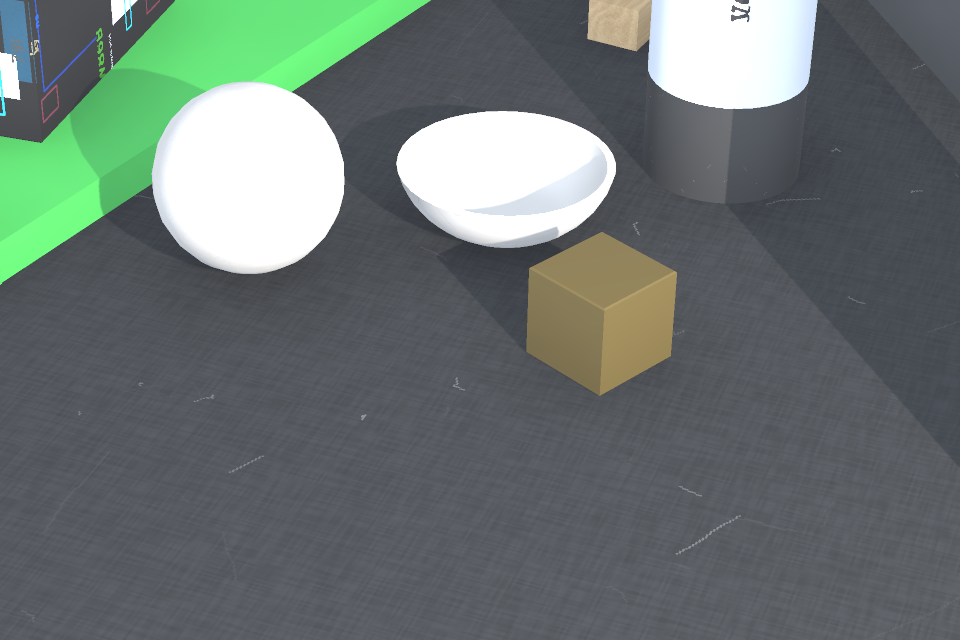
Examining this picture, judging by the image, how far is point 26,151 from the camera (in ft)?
2.79

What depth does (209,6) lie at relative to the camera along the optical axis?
955 millimetres

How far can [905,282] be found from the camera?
81.7 cm

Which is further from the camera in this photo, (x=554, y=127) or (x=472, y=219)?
(x=554, y=127)

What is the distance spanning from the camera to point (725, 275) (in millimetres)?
819

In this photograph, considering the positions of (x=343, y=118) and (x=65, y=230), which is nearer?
(x=65, y=230)

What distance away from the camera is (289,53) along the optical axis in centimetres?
92.1

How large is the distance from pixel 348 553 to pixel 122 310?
0.15m

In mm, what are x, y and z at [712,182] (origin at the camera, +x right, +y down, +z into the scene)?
(86, -51, 856)

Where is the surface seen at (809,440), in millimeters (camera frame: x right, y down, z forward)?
(105, 38, 738)

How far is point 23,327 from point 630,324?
207 millimetres

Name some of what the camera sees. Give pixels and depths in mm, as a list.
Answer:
- bowl (506, 176): 863 mm
- block (600, 312): 738 mm

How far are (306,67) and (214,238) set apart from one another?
0.557 ft

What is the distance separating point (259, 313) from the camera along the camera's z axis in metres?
0.79

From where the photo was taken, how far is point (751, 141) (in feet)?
2.78

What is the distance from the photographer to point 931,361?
0.78 metres

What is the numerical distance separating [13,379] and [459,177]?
19.1 cm
